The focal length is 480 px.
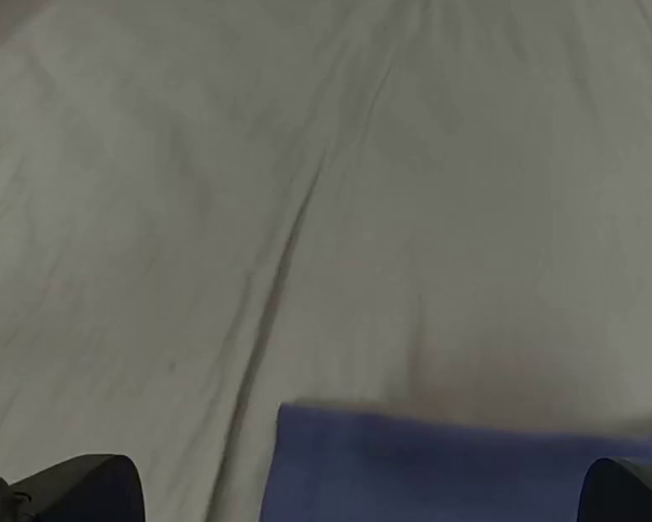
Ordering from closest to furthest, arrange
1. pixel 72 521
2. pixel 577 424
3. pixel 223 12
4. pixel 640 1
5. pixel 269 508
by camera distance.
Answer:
pixel 72 521, pixel 269 508, pixel 577 424, pixel 223 12, pixel 640 1

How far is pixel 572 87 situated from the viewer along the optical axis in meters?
0.346

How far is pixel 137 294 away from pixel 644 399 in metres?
0.258

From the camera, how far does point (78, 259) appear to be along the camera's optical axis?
23.8 centimetres

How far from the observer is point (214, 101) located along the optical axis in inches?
12.47

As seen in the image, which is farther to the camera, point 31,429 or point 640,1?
point 640,1

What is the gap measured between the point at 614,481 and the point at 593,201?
0.236m

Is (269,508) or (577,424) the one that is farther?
(577,424)

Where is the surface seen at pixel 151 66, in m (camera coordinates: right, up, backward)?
(-0.141, 0.152, -0.345)

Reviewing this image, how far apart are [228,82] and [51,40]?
0.216 meters

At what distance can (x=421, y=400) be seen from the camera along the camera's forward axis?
20.0cm

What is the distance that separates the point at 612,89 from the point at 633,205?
148 mm

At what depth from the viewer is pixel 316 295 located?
0.230 m

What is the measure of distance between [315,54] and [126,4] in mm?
231

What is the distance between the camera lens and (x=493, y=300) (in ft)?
0.754

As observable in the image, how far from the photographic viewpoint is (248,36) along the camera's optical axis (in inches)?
14.59

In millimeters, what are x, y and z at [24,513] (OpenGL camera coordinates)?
(-49, -40, -60)

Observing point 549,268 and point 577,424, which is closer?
point 577,424

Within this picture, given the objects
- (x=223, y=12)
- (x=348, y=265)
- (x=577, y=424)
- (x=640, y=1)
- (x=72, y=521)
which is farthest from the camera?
(x=640, y=1)

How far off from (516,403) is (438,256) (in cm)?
8.6

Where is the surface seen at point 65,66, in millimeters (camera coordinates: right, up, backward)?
(-227, 164, -352)

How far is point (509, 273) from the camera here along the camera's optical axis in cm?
23.9

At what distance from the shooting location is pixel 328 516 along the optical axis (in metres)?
0.166
